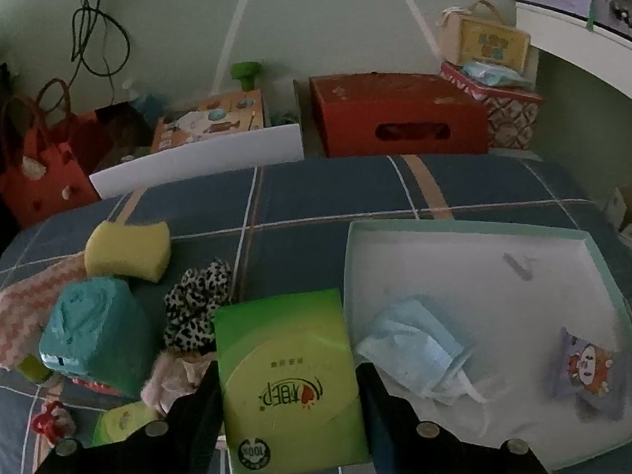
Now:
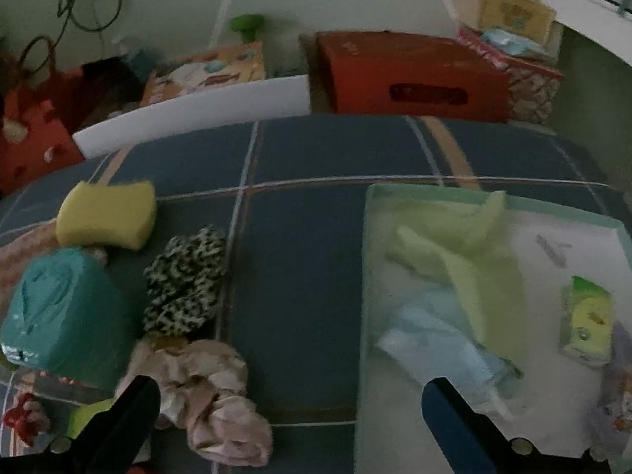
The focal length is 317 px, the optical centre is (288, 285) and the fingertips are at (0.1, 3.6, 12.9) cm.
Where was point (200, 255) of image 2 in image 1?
[211, 284]
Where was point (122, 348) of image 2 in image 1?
[145, 360]
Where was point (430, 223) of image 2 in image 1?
[404, 251]
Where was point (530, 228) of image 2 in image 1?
[498, 248]
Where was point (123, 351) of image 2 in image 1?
[145, 362]
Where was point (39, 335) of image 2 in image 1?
[78, 345]
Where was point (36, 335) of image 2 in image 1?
[76, 345]
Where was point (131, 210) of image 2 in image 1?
[150, 247]
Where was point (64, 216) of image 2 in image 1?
[92, 251]
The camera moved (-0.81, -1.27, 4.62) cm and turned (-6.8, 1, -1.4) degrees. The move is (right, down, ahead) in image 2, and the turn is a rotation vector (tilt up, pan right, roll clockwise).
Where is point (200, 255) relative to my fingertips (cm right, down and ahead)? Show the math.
Match in image 1: (211, 284)
Lens distortion: too large to triangulate
Depth ~ 21.5 cm
Right of the camera ~ -6.2 cm
Down from the camera ~ -2.1 cm
Offset = (right, down, depth) - fingertips = (-6.2, -2.1, 21.5) - (0.1, 3.6, 12.9) = (-6.3, -5.7, 8.6) cm
Would the fingertips close on that exact spot? no
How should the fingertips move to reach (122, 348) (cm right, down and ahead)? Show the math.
Match in image 1: (145, 360)
Lens distortion: large, but it mostly cancels out here
With the camera's turn undone = (145, 360) rotated by (6.8, -1, 1.4) degrees = (140, 318)
Disparity in y = 318 - 348 = -30 px
Pixels from centre = 318 - 285 = 33 px
Depth = (focal length * move down - pixels from centre * move ahead) / disparity = (317 * (-1.27) - 33 * 4.62) / (-30) = (-402.59 - 152.46) / (-30) = -555.05 / (-30) = 18.5 cm
Right of the camera ~ -10.9 cm
Down from the camera ~ 4.1 cm
Offset = (right, down, depth) - fingertips = (-10.9, 4.1, 18.5) - (0.1, 3.6, 12.9) = (-11.0, 0.5, 5.6) cm
Would the fingertips close on that exact spot? no
